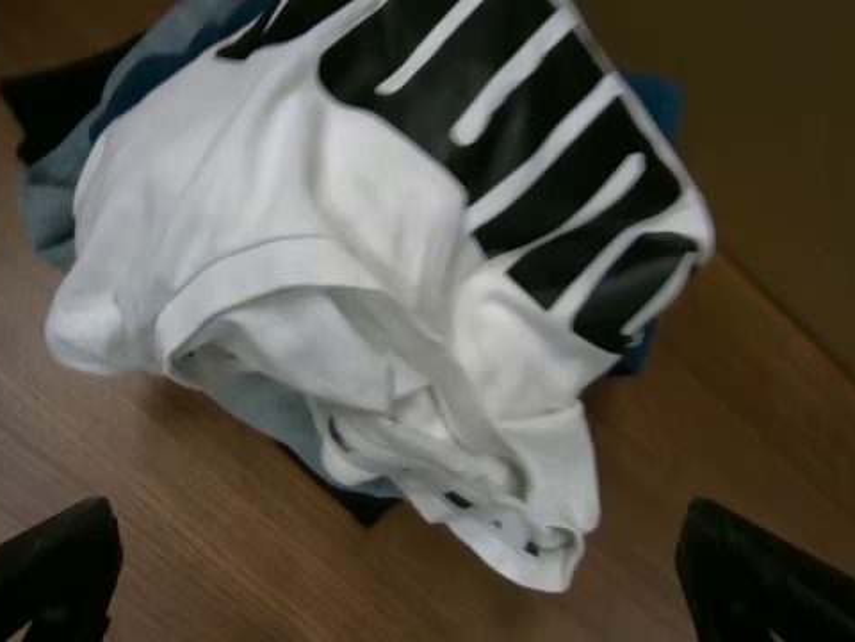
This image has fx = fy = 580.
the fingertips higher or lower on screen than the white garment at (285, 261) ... Lower
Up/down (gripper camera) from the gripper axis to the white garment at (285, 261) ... Up
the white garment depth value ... 6.6 inches
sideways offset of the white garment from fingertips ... Left by 1.3 inches
